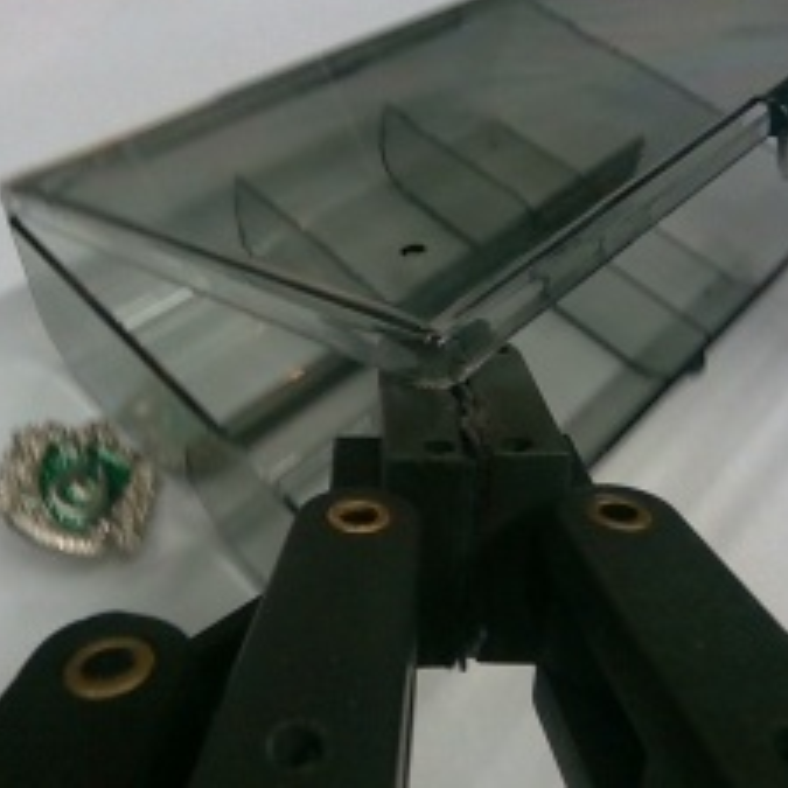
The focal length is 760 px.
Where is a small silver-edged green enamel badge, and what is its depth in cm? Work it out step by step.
Pixel: (68, 485)
Edge pixels: (5, 453), (149, 517)
Size in pixels = √((149 - 5)² + (517 - 453)²) = 158 px
True size ≈ 3.3 cm
Depth = focal length · true size / size in pixels = 760 · 3.3 / 158 = 15.9 cm
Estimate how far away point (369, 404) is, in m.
0.195
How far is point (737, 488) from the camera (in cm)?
19.8
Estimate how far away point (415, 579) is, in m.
0.063
